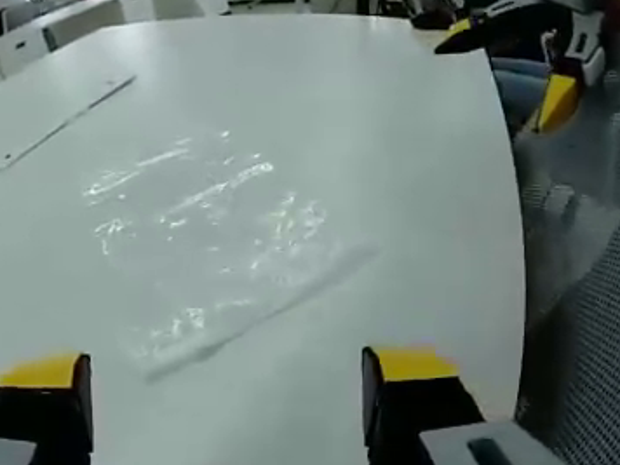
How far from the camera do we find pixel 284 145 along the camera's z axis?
36.2 centimetres

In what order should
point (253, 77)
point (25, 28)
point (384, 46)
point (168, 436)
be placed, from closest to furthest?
1. point (168, 436)
2. point (253, 77)
3. point (384, 46)
4. point (25, 28)

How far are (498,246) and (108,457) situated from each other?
289 millimetres

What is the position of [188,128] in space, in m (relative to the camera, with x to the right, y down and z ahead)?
(-0.138, -0.121, 0.398)

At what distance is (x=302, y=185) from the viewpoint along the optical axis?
0.32 m

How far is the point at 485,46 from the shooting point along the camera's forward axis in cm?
29.9

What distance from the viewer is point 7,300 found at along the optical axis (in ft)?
0.72

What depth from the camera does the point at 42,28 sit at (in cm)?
174.3

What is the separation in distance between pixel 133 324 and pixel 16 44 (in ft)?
8.31

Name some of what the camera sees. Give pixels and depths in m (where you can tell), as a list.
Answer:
- long thin strip (67, 122): 0.439 m
- clear plastic zip bag (213, 244)

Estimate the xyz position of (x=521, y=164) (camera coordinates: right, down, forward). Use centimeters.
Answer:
(22.4, -5.9, 33.5)

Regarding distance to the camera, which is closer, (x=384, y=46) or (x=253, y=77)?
(x=253, y=77)

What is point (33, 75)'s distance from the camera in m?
0.66

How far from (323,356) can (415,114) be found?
0.989 feet

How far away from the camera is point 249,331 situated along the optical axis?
21.7 cm

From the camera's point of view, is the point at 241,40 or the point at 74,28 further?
the point at 74,28

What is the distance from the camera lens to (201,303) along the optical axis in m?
0.23

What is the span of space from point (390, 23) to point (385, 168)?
54.2 centimetres
